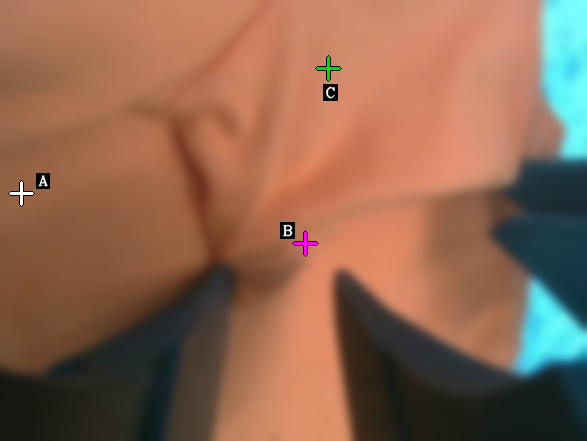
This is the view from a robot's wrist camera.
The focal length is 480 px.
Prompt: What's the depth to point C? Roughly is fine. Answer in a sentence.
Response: Point C is at a depth of 14 cm.

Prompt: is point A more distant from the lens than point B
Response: No.

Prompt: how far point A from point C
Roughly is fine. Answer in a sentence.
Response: A string stretched from point A to point C would measure 9 cm.

